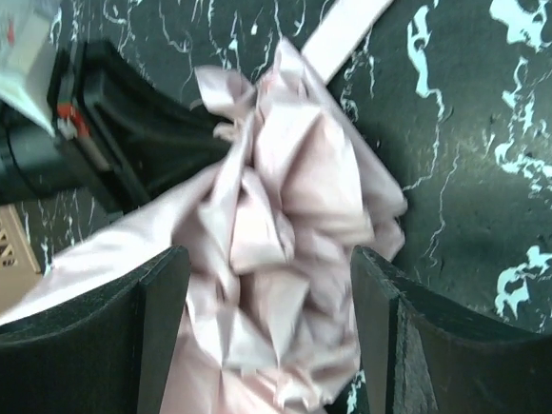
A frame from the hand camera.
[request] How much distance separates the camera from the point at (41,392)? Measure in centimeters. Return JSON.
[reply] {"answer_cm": 6.1}
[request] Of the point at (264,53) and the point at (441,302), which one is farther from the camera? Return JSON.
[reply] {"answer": "point at (264,53)"}
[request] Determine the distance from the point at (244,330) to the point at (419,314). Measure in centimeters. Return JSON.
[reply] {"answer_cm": 14.0}
